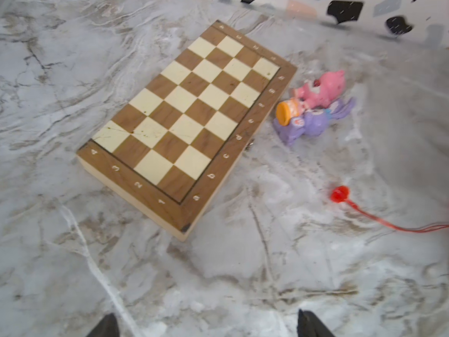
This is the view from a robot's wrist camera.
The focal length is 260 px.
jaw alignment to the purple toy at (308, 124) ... 10.6 cm right, 1.1 cm up.
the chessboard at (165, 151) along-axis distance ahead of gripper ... 16.7 cm.
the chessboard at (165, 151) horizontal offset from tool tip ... 4.3 cm left.
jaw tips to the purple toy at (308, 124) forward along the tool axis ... 21.3 cm.
